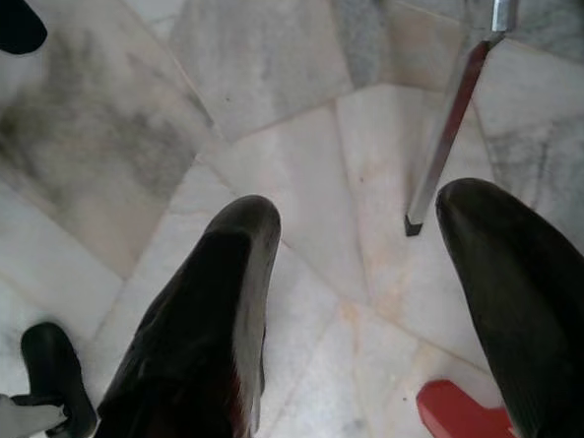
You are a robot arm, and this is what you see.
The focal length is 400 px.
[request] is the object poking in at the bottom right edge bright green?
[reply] no, that one is red.
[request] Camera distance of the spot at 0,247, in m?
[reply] 0.636
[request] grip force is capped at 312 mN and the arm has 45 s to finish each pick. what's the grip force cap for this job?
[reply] 312 mN
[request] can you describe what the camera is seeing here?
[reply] two dark, rounded gripper fingers reach in from the bottom over a pale stone floor. a thin silver and dark red bar is near the upper right, a red object shows at the lower right, and a few dark shapes sit along the left edge.
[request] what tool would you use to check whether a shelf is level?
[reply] a spirit level
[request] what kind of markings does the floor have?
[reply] it has cloudy grey and tan veining, with thin seams between irregular pieces.
